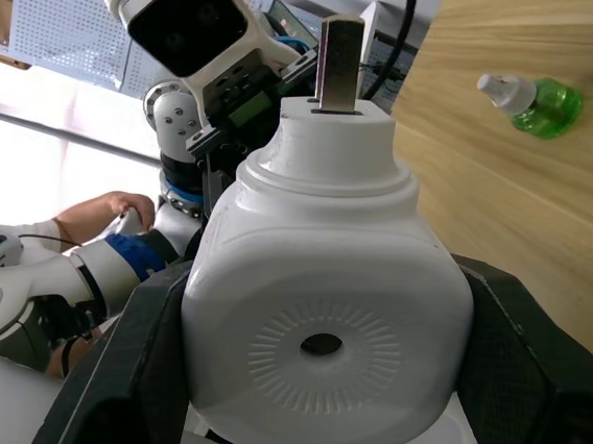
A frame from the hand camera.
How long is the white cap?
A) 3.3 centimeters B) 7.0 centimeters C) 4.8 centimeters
C)
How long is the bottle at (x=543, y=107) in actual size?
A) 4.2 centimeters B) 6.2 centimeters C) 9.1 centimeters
C)
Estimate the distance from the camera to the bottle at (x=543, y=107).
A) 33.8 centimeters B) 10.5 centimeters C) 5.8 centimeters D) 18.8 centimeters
A)
